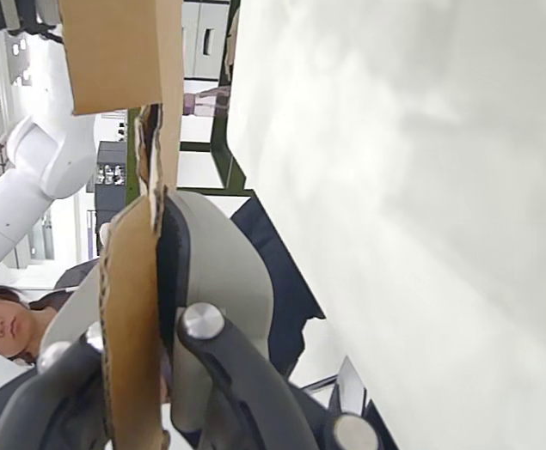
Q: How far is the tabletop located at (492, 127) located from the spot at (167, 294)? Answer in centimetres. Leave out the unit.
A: 20.4
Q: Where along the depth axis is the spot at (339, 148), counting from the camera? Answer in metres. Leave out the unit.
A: 0.388
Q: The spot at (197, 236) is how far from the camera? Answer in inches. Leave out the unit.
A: 4.0
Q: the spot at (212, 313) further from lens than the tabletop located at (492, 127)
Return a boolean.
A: false
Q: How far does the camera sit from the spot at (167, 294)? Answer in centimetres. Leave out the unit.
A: 10.0
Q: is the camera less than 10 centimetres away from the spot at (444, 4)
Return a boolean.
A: false
